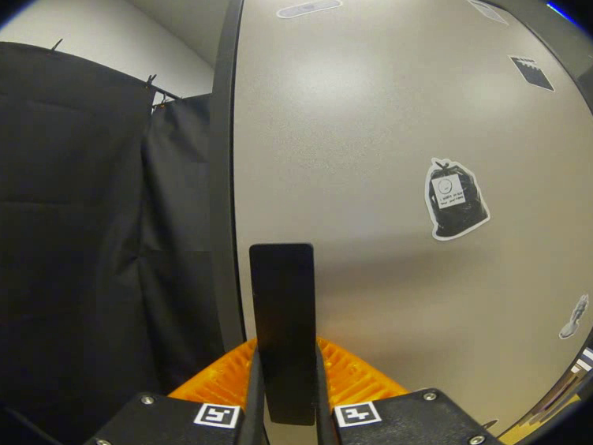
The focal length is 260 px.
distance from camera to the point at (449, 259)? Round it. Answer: 0.12 meters.
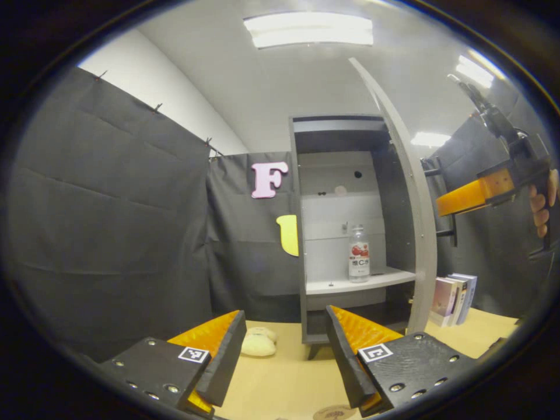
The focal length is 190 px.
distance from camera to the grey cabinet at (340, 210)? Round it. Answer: 0.76 meters.
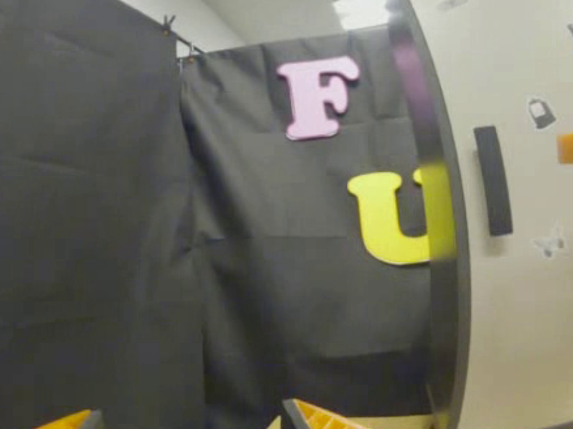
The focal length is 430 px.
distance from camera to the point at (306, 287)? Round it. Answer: 1.09 meters.
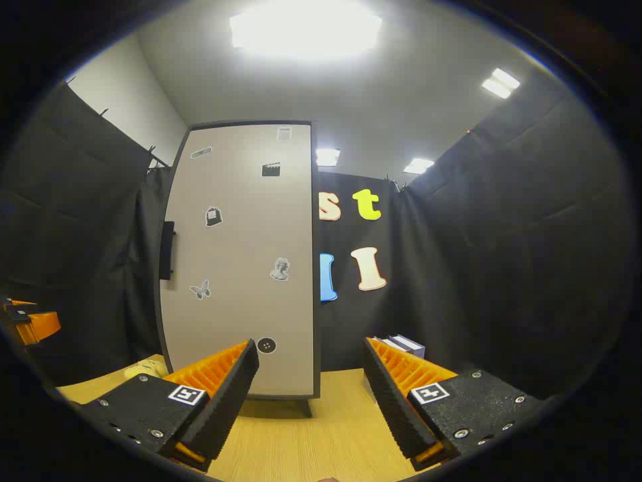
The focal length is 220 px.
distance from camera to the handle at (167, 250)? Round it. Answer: 0.39 meters.
